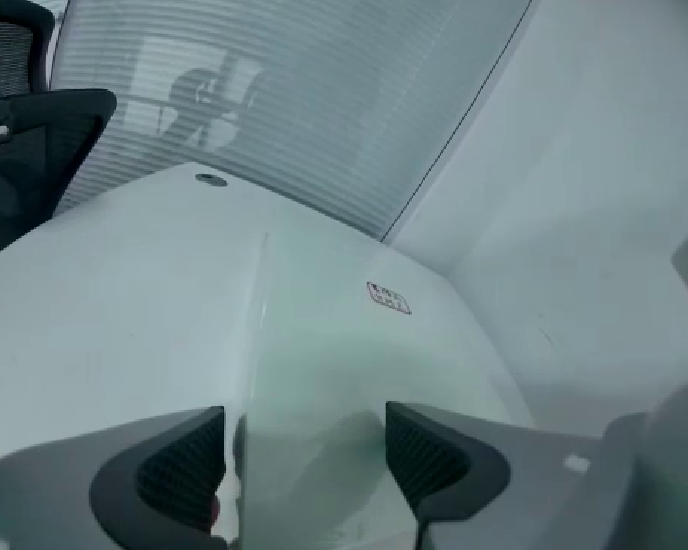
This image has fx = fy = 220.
Question: The spot at pixel (x=471, y=183) — depth? Tell me briefly.
Answer: About 0.566 m.

Question: What is the depth value of the spot at pixel (x=355, y=185)? Tell me briefly.
Answer: About 0.543 m.

Question: How far does the spot at pixel (x=424, y=137) lie from the point of view of this shot? Answer in a sentence.
Answer: The camera is 0.501 m from the spot at pixel (x=424, y=137).

Question: Say how far the spot at pixel (x=415, y=240) is from the spot at pixel (x=498, y=312). Tell me briefly.
Answer: Estimated: 0.300 m.

Question: Estimate the distance between the camera and the spot at pixel (x=415, y=240). Tell me briefly.
Answer: Approximately 0.635 m.

Question: If I'm looking through this camera, how far away is the spot at pixel (x=492, y=143)? Answer in a sentence.
Answer: That's 0.511 m.

Question: Report the depth value at the spot at pixel (x=498, y=312). Answer in a sentence.
Answer: The camera is 0.544 m from the spot at pixel (x=498, y=312).

Question: Estimate the real-world distance between the spot at pixel (x=492, y=143) and the spot at pixel (x=471, y=183). Tell me briefly.
Answer: Around 0.122 m, point to point.

